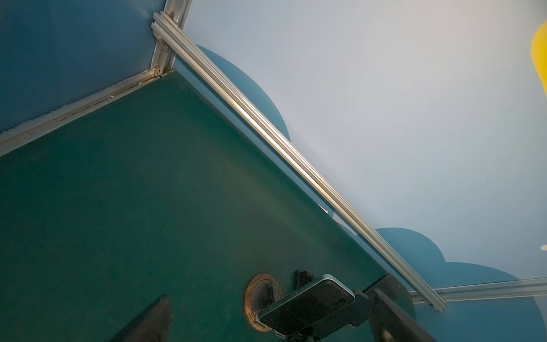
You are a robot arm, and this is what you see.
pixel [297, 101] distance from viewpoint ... 0.481 m.
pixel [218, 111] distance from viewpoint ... 0.531 m.
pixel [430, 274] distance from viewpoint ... 0.692 m.
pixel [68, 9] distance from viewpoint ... 0.267 m.
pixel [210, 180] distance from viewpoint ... 0.411 m.
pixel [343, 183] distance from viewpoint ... 0.575 m.
